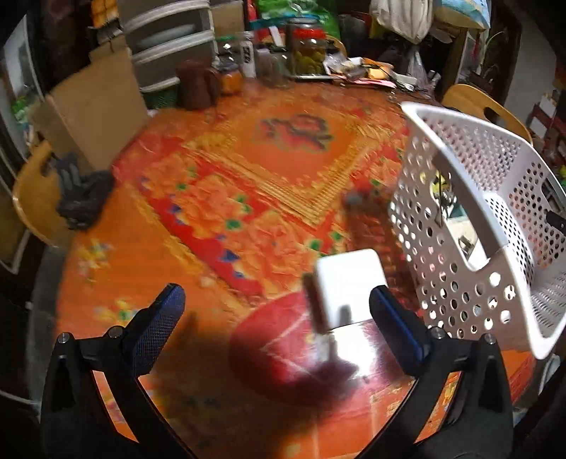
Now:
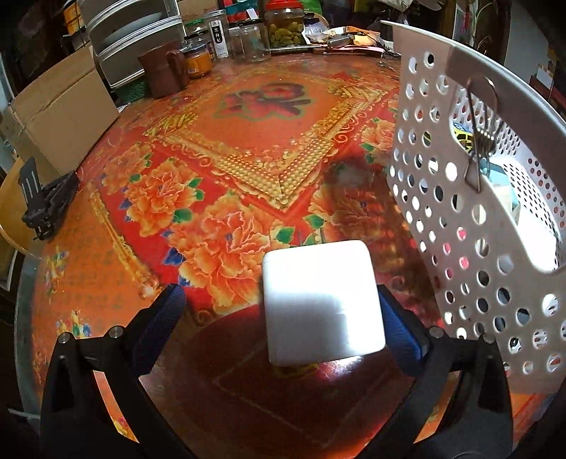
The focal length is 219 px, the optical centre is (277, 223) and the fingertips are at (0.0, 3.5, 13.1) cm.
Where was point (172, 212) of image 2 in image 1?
[223, 220]
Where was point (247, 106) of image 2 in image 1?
[280, 136]
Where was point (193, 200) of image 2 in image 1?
[242, 213]
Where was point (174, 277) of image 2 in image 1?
[229, 271]
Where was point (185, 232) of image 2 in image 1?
[237, 237]
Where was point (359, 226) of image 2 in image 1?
[366, 242]
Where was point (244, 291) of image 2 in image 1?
[288, 283]
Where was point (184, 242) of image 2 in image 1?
[237, 245]
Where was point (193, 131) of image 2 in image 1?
[234, 152]
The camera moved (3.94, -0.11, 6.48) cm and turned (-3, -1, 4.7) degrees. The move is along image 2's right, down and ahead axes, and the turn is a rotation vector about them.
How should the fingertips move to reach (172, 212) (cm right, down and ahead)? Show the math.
In image 1: (223, 220)
Lens distortion: too large to triangulate
Depth ≈ 18.6 cm
Right of the camera ≈ -9.7 cm
Down from the camera ≈ -1.0 cm
Offset = (right, down, depth) − fingertips = (-9.7, -1.0, 18.6) − (0.0, 3.5, 13.1) = (-9.7, -4.5, 5.5) cm
If I closed now, would that point be between the fingertips? no
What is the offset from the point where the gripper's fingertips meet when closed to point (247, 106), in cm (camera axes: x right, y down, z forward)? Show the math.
In image 1: (280, 136)
Lens distortion: too large to triangulate
Depth ≈ 27.8 cm
Right of the camera ≈ -4.2 cm
Down from the camera ≈ -16.7 cm
Offset = (right, down, depth) − fingertips = (-4.2, -16.7, 27.8) − (0.0, 3.5, 13.1) = (-4.2, -20.2, 14.7) cm
If I closed now, would that point be between the fingertips? no
